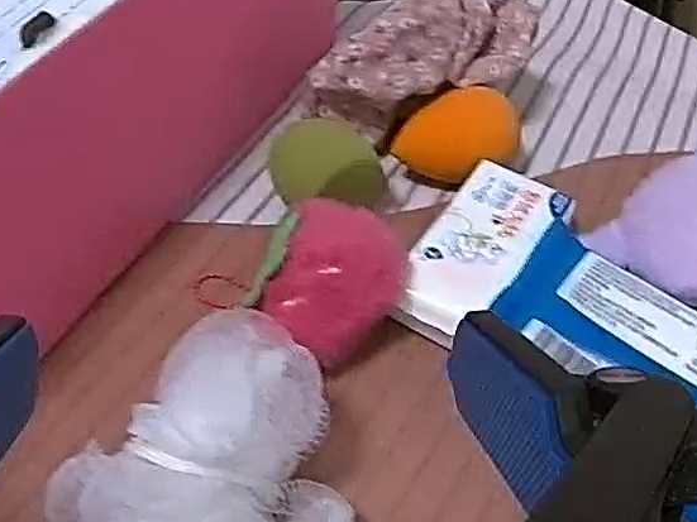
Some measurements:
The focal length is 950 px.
The longest visible dimension of the orange teardrop sponge near (464, 125) is 5.2 cm.
The span of the orange teardrop sponge near (464, 125) from edge to edge is 3.3 cm.
The image puts the green egg-shaped sponge near (316, 154) at a depth of 36.2 cm.
